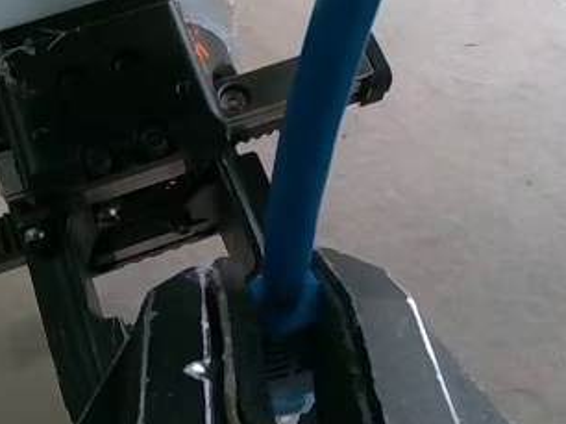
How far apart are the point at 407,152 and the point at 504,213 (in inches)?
1.30

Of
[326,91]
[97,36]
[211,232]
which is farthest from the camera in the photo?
[211,232]

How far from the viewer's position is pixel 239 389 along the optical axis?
0.067 m

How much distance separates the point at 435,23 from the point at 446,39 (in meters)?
0.011

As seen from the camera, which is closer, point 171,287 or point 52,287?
point 171,287

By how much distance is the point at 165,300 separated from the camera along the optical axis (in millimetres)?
77

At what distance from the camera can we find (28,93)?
0.382 ft

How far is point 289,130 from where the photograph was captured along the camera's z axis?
7.2cm

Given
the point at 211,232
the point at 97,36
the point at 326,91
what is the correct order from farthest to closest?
the point at 211,232, the point at 97,36, the point at 326,91

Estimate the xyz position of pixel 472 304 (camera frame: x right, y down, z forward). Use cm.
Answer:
(4.4, 2.2, 18.1)

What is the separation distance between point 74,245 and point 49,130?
0.021 m

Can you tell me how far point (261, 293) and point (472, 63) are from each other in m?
0.184

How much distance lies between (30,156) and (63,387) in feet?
0.129

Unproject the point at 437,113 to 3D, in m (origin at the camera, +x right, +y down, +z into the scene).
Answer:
(0.046, -0.030, 0.230)

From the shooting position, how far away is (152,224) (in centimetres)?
14.1

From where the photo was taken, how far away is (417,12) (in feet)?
0.881

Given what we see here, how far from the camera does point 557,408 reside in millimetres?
161

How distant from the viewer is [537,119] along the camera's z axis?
0.226 metres

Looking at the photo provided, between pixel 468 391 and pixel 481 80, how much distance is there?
0.186m

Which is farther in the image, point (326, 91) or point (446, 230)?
point (446, 230)

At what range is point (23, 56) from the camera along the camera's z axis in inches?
4.56

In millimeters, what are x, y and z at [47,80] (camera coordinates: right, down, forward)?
(-39, -22, 117)

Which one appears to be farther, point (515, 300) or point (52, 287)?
point (515, 300)
